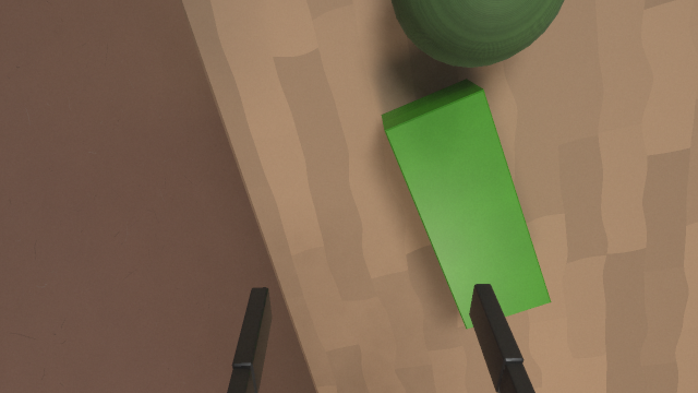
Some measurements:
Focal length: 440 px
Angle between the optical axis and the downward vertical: 22 deg
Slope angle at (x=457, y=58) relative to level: 67 deg
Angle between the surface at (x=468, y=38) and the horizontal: 42 deg
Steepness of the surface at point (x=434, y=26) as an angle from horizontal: 50 deg
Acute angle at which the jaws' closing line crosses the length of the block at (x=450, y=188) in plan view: 67 deg
